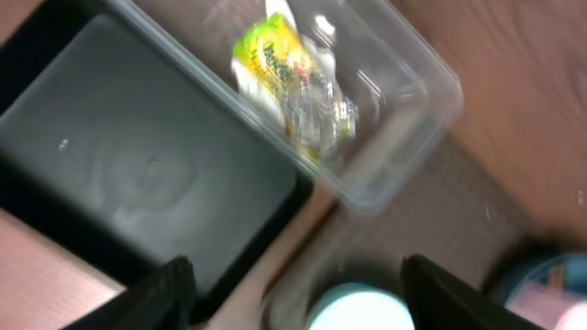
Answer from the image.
To point straight at the wrapper at (285, 87), the robot's hand shifts in its camera picture up.
Horizontally, the black tray at (128, 165) is offset from the gripper to the left.
To be level with the black tray at (128, 165), the gripper must still advance 18.3 centimetres.
Counting only the direction the gripper points, the wrapper at (285, 87) is ahead of the jaw tips by 22.2 centimetres.
The left/right gap between the gripper fingers and the wrapper at (285, 87) measures 1.0 centimetres left.
